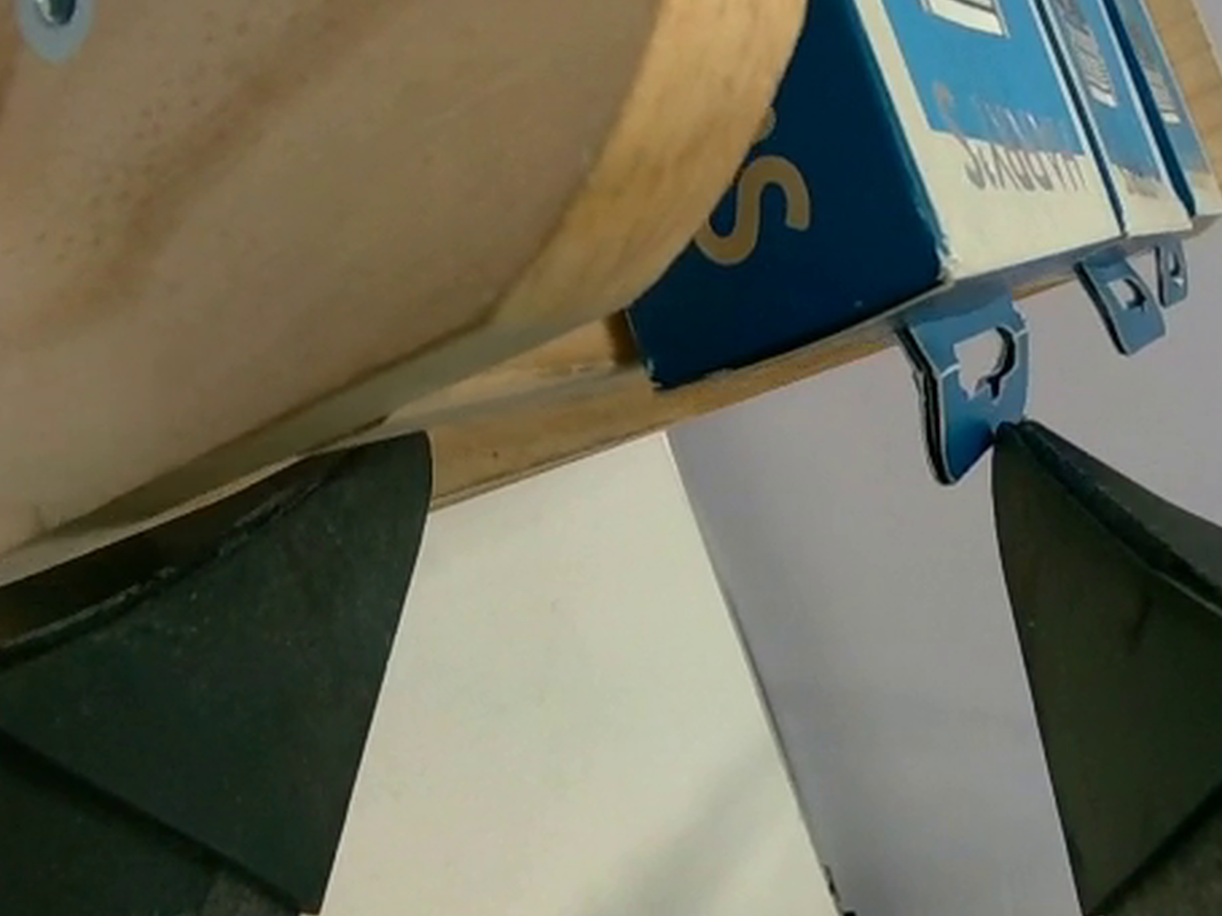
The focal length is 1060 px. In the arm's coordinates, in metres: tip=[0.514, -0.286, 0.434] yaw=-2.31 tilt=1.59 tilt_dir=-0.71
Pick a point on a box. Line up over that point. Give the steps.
Box: at (919, 173)
Going straight down, the gripper lands at: (714, 434)
Gap right in the picture ~ -0.037 m (as if seen from straight overhead; perspective puts the point's pixel right of the landing spot)
Gap up in the picture ~ -0.014 m (as if seen from straight overhead; perspective puts the point's pixel above the landing spot)
Picture right, in the arm's axes = (cos(yaw), sin(yaw)) = (cos(-2.31), sin(-2.31)) = (-0.674, -0.739)
Picture up, in the arm's axes = (-sin(yaw), cos(yaw)) = (0.739, -0.674)
Move = gap right * picture right + gap up * picture up = -0.037 * (-0.674, -0.739) + (-0.014) * (0.739, -0.674) = (0.015, 0.037) m
Target = tip + move = (0.514, -0.286) + (0.015, 0.037) = (0.529, -0.249) m
Distance to move = sqrt(0.015**2 + 0.037**2) = 0.040 m
Lined up before the move (within 0.02 m)? 0.040 >= 0.02, so no
